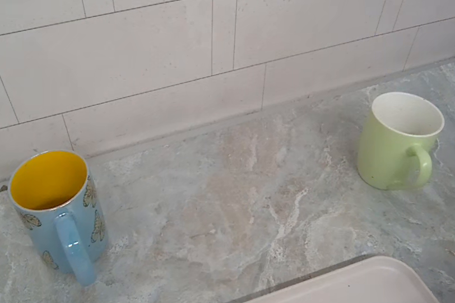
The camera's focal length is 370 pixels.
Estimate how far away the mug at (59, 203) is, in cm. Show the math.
Actual size ≈ 14.3 cm
Opposite edges: (36, 155), (95, 275)
Apparent size = √((95 − 36)² + (275 − 155)²) = 134 px
Distance from the camera = focal length × actual size ÷ apparent size = 370 × 14.3 ÷ 134 = 39.5 cm
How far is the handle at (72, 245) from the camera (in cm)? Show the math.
Actual size ≈ 7.5 cm
Opposite edges: (60, 214), (89, 285)
Apparent size = √((89 − 60)² + (285 − 214)²) = 77 px
Distance from the camera = focal length × actual size ÷ apparent size = 370 × 7.5 ÷ 77 = 36.0 cm
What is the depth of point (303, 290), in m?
0.422
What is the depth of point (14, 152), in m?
0.563
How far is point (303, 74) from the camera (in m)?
0.666
